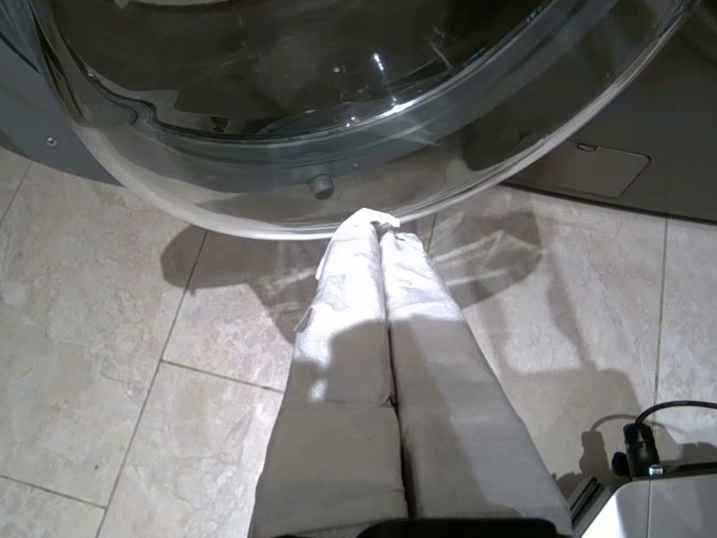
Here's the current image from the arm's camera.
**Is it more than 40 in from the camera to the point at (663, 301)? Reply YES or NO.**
NO.

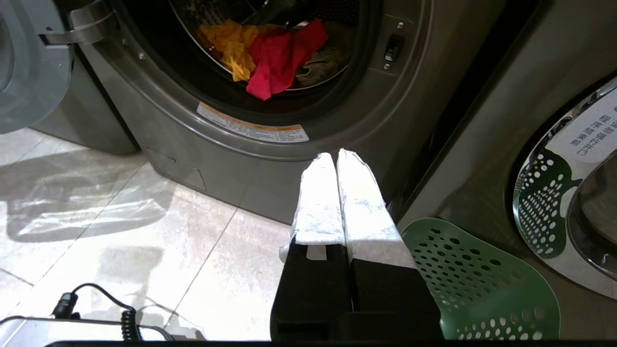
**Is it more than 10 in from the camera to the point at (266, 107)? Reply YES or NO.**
YES.

